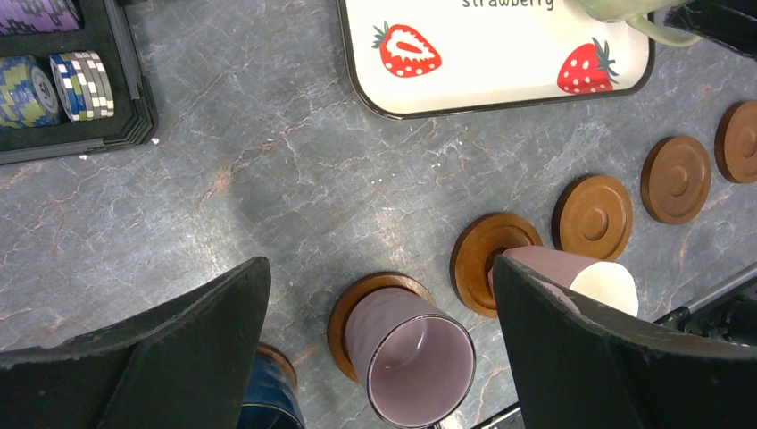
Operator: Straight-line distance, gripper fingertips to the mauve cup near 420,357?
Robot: ~9.5 inches
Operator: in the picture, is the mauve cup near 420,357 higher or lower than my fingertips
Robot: lower
